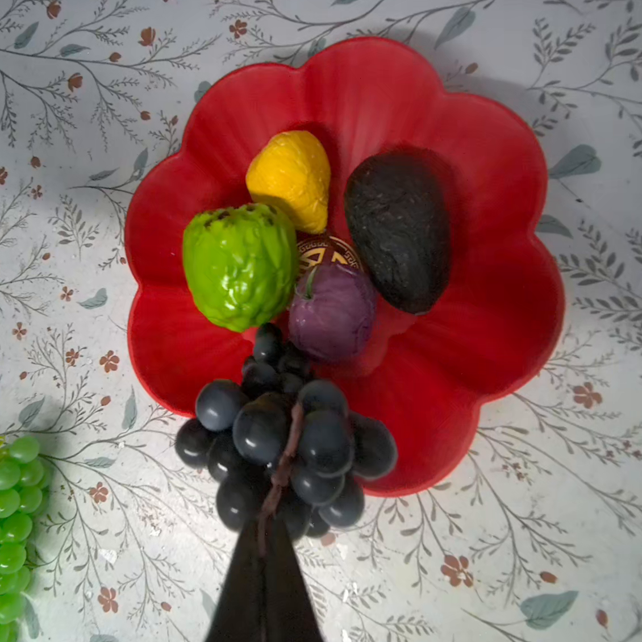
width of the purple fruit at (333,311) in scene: 4.7 centimetres
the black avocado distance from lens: 20.9 centimetres
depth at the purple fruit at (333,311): 21.5 centimetres
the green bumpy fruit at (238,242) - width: 6.7 centimetres
